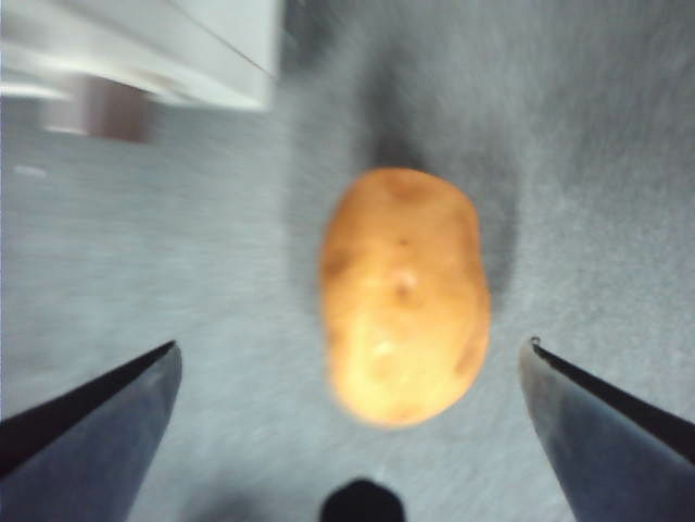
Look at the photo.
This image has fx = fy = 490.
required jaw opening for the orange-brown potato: 5.8 cm
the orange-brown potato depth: 15.3 cm
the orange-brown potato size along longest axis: 9.1 cm
